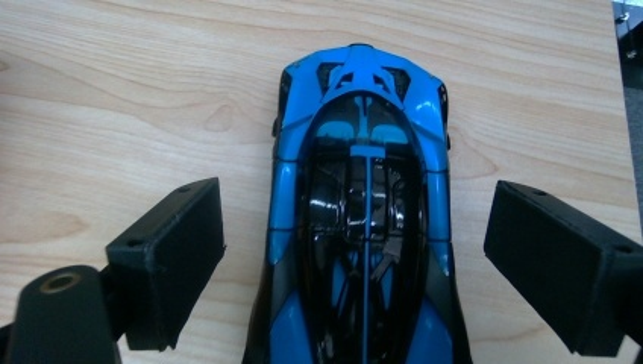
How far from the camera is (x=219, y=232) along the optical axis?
3.62 inches

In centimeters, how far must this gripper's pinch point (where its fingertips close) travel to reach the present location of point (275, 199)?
2.4

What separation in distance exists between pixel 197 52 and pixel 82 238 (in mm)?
98

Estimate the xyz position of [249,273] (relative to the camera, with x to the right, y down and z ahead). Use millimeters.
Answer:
(-27, 35, 126)

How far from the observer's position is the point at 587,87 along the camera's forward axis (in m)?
0.162

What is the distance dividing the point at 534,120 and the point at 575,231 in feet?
0.353

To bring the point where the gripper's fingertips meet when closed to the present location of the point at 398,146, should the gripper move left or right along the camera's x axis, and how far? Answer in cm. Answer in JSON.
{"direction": "right", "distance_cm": 1.9}

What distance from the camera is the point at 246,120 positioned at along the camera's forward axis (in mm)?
149

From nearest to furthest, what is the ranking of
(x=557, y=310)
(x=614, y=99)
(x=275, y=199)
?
(x=557, y=310)
(x=275, y=199)
(x=614, y=99)

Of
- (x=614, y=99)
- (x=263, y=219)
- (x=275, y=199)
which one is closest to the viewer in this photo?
(x=275, y=199)

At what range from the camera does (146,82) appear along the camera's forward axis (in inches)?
6.07

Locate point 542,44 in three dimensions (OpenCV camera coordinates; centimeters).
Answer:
(11.5, -7.1, 17.0)

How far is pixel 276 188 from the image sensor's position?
0.114 m

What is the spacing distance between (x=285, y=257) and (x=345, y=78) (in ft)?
0.243

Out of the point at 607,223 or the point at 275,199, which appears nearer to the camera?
the point at 275,199

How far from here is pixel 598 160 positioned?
5.84 inches

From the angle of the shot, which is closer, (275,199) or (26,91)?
(275,199)

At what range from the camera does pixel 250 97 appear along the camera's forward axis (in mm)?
153

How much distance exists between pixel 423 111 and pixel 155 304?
10.8cm

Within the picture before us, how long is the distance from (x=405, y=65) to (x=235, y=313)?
0.391ft

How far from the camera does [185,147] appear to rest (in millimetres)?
143

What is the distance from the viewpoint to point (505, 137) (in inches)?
5.94

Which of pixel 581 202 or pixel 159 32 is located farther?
pixel 159 32

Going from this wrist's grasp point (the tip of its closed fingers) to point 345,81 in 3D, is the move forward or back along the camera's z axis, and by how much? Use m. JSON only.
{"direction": "forward", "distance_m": 0.019}

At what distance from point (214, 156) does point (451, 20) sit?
141 mm

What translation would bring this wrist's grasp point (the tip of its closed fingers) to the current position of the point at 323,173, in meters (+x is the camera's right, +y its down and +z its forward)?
(-0.008, -0.009, 0.001)

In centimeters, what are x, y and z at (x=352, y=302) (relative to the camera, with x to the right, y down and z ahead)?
(0.9, 3.6, 9.8)
